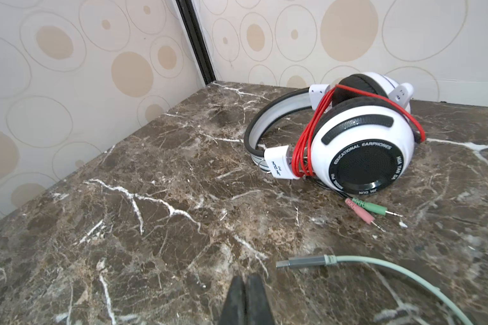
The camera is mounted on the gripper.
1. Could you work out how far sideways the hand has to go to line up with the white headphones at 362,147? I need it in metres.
Best guess: 0.108 metres to the right.
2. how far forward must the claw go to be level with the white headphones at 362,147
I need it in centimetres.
11.9 centimetres from the fingertips.
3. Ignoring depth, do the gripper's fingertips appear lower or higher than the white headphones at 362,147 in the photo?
In the photo, the gripper's fingertips appear lower than the white headphones at 362,147.
